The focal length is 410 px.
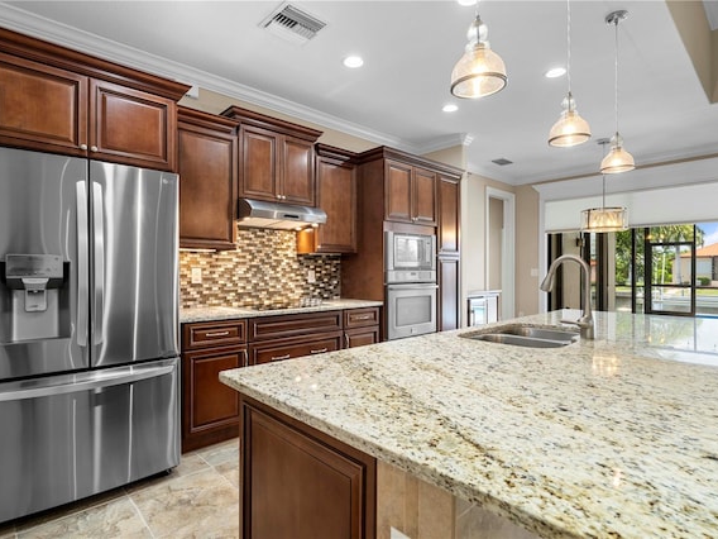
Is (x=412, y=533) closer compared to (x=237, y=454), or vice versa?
(x=412, y=533)

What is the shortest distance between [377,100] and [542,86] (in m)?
1.39

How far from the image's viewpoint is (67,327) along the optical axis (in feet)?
6.50

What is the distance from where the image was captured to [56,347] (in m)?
1.94

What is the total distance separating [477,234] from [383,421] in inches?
220

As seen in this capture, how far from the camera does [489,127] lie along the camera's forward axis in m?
4.43

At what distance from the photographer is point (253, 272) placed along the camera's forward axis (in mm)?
3539

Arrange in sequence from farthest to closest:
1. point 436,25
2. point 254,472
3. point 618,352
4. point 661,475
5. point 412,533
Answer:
1. point 436,25
2. point 618,352
3. point 254,472
4. point 412,533
5. point 661,475

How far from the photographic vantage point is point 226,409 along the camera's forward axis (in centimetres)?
275

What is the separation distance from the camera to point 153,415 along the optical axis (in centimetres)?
226

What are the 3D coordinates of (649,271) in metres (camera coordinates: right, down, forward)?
(4.41, 0.03, 6.35)

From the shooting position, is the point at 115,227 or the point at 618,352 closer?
the point at 618,352

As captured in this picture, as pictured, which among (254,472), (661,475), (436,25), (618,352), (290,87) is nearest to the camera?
(661,475)

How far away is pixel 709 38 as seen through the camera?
331 cm

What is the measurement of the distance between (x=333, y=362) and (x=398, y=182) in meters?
2.87

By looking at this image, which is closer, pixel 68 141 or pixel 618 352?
pixel 618 352

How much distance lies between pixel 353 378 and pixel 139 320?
62.2 inches

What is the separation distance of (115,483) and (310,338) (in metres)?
1.52

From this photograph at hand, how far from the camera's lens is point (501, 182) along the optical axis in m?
6.67

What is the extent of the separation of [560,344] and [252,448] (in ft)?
4.92

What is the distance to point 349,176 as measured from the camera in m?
3.97

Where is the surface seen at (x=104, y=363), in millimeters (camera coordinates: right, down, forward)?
(-1314, 485, 2086)

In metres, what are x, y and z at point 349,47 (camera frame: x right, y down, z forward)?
(-0.07, -1.52, 2.82)
